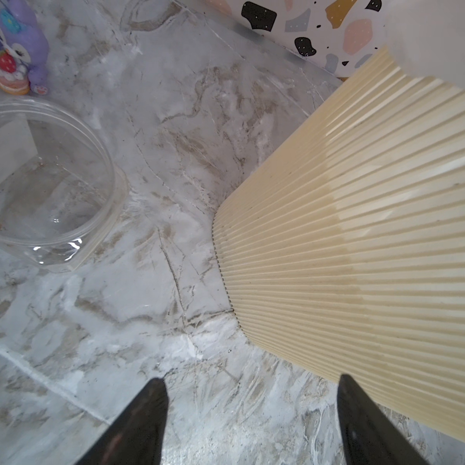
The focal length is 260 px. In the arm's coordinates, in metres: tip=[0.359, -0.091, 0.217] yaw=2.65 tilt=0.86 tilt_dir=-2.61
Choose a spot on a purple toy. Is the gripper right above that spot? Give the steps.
Purple toy: at (16, 52)
Going straight down, the gripper lands at: (148, 337)
Offset right in the image ≈ -0.128 m
Offset up in the image ≈ 0.218 m
Image right, in the arm's axes = (cos(yaw), sin(yaw)) = (cos(2.65), sin(2.65)) = (-0.882, 0.472)
Image up, in the arm's axes = (-sin(yaw), cos(yaw)) = (-0.472, -0.882)
Move = offset right × image right + offset up × image up = -0.128 × (-0.882, 0.472) + 0.218 × (-0.472, -0.882) = (0.010, -0.253) m
Target = tip + move = (0.359, -0.091) + (0.010, -0.253) = (0.369, -0.344) m
Length of the move = √(0.010² + (-0.253)²) = 0.253 m
Lined up (within 0.02 m)? 0.253 ≥ 0.02, so no
